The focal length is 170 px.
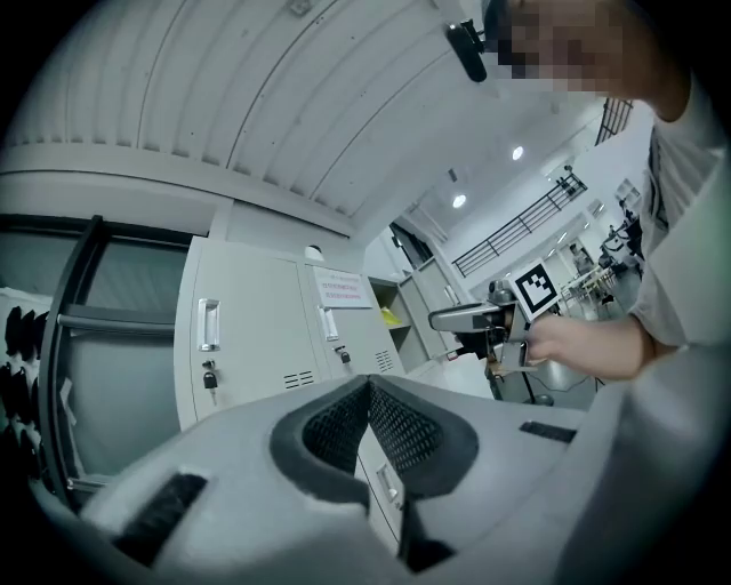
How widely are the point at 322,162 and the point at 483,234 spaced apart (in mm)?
6350

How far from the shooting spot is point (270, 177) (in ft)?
3.624

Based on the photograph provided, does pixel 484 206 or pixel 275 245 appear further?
pixel 484 206

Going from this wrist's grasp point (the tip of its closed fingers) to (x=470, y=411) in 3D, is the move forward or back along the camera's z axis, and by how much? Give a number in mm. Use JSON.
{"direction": "back", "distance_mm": 57}

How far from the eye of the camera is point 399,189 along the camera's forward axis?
4.470ft

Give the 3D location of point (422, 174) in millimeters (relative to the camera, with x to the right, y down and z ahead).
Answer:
(460, -968, 1232)

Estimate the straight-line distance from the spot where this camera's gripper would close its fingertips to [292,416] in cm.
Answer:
6.6

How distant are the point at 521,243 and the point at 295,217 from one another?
6857mm

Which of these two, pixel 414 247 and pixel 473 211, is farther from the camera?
pixel 473 211

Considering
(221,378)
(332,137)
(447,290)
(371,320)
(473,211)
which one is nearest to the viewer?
(221,378)

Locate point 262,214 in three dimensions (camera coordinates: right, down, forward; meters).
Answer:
(-0.780, -0.575, 1.113)

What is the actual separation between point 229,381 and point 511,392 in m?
3.178

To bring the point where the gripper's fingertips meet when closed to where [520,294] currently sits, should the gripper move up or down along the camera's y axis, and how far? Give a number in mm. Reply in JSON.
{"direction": "up", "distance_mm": 49}

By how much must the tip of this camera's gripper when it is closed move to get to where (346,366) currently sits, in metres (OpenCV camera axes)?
(-0.061, 0.147, 0.325)

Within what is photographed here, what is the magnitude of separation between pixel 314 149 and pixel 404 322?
53.67 inches

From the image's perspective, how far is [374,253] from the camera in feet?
6.592

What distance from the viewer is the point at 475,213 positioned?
18.162ft

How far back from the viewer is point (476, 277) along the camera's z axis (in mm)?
5659

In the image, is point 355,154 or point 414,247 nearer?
point 355,154

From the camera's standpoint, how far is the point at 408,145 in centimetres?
119.8

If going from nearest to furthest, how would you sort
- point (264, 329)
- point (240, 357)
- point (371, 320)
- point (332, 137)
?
point (240, 357) → point (264, 329) → point (371, 320) → point (332, 137)

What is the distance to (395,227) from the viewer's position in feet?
15.069

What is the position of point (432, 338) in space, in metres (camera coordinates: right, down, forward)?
(0.316, 0.230, 0.784)

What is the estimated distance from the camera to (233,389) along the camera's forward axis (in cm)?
23.9

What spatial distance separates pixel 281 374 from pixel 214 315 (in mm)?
182

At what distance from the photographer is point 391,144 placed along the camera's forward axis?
1165mm

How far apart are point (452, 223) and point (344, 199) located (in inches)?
232.70
